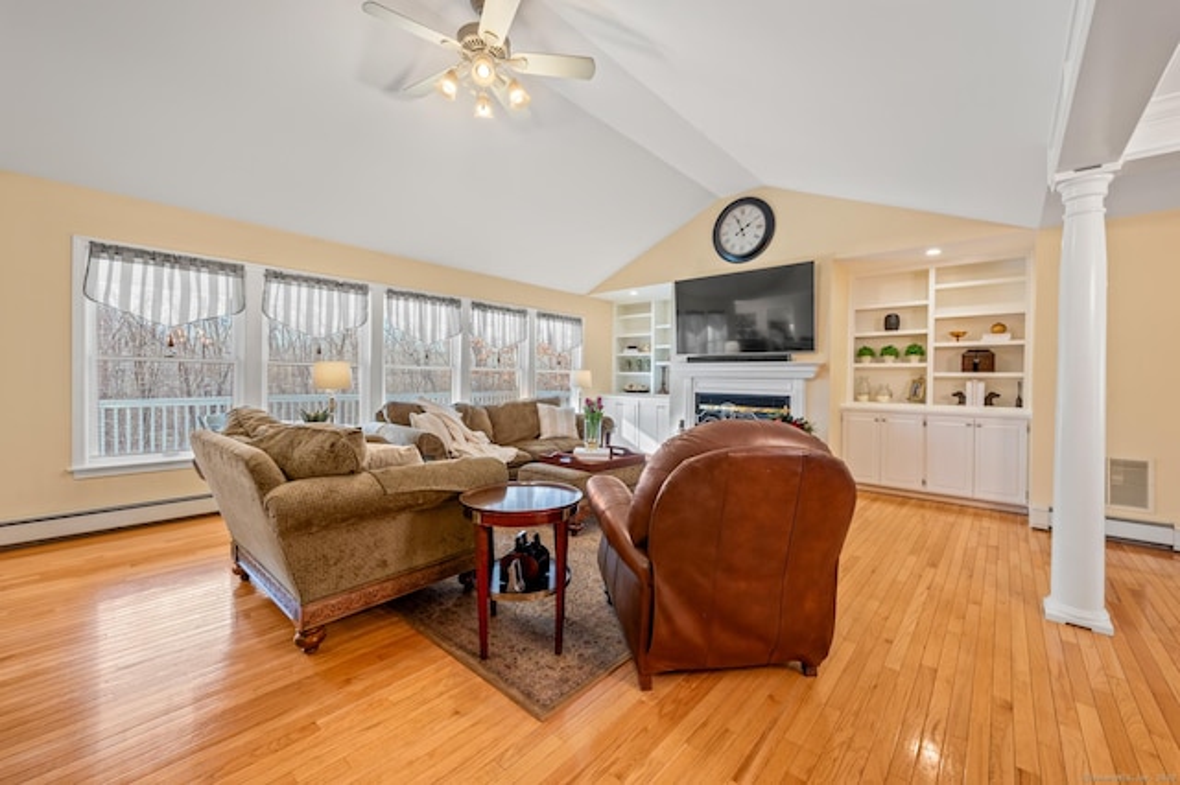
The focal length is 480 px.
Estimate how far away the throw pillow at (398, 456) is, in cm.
249.8
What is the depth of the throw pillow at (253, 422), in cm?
269.7
